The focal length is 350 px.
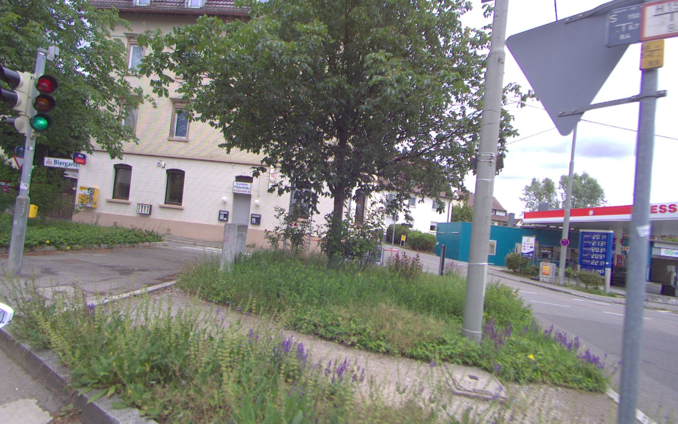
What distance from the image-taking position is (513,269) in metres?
23.7

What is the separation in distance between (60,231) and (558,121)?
10.9 metres

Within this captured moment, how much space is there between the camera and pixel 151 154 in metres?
18.9

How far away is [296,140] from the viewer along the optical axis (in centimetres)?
736

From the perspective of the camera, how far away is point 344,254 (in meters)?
7.84

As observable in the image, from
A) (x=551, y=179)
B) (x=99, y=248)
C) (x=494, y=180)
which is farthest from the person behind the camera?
(x=551, y=179)

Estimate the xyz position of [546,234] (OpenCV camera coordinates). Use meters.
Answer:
(19.93, 1.23, 33.65)

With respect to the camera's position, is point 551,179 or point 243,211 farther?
point 551,179

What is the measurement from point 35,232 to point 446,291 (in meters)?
9.55

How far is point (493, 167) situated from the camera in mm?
4699

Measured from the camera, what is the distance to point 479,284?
15.2 feet

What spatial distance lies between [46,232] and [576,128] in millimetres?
10562

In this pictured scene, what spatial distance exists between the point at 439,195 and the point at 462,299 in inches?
84.0

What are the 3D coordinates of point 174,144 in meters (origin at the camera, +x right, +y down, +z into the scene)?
(-8.96, -3.98, 18.81)

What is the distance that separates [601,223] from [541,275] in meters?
10.5

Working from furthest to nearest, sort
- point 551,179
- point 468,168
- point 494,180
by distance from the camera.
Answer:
point 551,179, point 468,168, point 494,180

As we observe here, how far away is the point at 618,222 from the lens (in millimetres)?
24806

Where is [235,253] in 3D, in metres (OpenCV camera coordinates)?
(-2.09, 0.62, 6.93)

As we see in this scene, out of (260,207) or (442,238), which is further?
(442,238)

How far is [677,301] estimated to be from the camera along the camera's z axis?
18958mm

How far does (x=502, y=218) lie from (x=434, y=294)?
246ft

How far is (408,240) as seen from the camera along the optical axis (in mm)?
36332

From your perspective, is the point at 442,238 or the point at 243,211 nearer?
the point at 243,211
